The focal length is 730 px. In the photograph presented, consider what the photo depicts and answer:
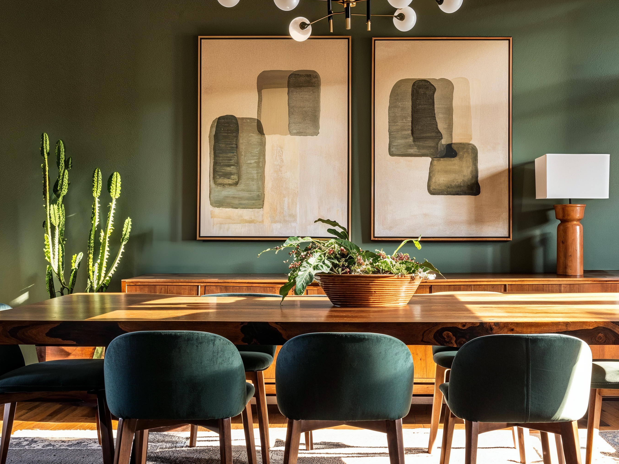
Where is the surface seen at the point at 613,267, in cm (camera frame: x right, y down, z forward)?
(204, 24, 475)

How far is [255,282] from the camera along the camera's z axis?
4391 mm

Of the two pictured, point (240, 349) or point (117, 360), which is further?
point (240, 349)

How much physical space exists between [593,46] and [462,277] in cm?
183

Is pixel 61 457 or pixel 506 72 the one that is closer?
pixel 61 457

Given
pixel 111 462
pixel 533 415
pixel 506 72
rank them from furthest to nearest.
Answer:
1. pixel 506 72
2. pixel 111 462
3. pixel 533 415

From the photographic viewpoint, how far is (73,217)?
502cm

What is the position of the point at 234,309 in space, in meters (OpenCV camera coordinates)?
(-0.29, 0.31, 2.94)

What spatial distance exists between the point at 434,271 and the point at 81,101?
118 inches

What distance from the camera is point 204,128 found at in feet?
16.2

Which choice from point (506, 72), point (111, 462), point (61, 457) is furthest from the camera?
point (506, 72)

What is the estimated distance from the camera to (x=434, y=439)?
347 centimetres

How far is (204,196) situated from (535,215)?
7.25 ft

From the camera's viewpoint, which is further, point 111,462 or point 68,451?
point 68,451

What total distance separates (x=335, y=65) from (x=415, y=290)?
2.17m

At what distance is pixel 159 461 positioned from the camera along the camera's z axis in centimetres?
341

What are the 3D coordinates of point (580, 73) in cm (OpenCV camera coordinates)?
(181, -105, 478)

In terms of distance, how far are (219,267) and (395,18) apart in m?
2.25

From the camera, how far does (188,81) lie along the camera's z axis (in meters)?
4.99

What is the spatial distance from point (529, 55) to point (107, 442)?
3539 millimetres

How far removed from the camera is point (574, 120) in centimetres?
477

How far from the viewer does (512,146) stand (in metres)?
4.77

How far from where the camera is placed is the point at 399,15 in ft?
10.9
